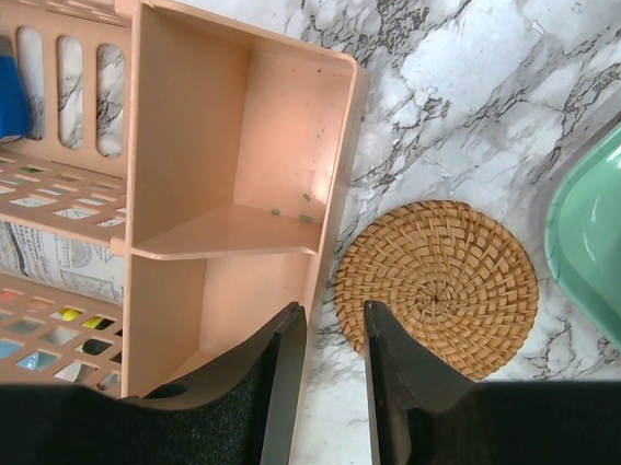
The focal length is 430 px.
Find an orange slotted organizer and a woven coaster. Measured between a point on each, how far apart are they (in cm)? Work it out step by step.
Orange slotted organizer: at (220, 199), depth ~ 21.9 cm
Woven coaster: at (453, 274), depth ~ 22.4 cm
Gap in the image plane ~ 12.6 cm
Depth gap = 22.4 - 21.9 = 0.5 cm
Distance = sqrt(gap in the image plane**2 + depth gap**2) = sqrt(12.6**2 + 0.5**2) = 12.6 cm
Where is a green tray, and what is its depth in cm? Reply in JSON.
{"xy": [614, 205], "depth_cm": 20.3}
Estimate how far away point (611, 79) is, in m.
0.191
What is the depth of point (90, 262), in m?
0.245
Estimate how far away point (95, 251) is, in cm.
24.2
